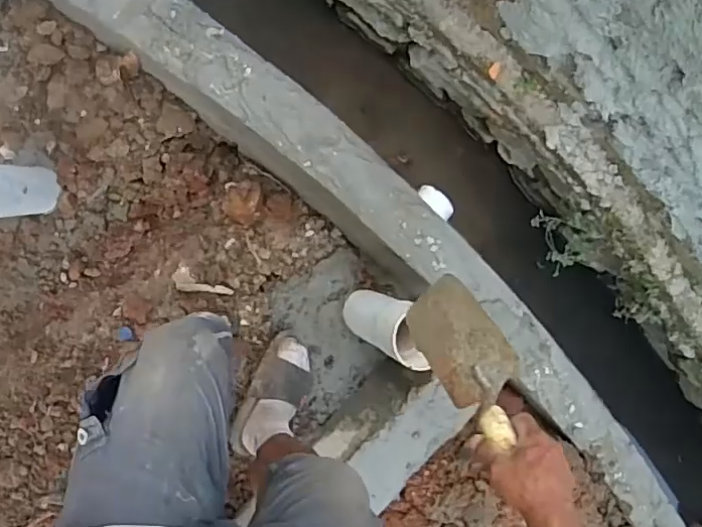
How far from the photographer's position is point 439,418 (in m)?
1.086

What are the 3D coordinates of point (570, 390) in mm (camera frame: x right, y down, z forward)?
(429, 223, 1115)

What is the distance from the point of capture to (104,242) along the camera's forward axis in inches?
45.74

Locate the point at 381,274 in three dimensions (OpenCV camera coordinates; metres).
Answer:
(0.059, 0.022, 1.211)

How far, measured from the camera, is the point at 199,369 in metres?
0.608

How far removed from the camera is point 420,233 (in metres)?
1.040

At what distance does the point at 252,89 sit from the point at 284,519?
65.1 cm

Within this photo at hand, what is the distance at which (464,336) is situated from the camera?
69.8cm

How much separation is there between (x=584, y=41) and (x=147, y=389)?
35.61 inches

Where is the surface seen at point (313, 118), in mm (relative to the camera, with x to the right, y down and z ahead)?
(-53, -233, 992)

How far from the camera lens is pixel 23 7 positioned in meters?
0.990

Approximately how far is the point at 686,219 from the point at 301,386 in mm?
895

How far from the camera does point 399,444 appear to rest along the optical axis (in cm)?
107.2

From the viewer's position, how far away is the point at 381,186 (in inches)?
40.33

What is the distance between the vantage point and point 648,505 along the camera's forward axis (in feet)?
3.872
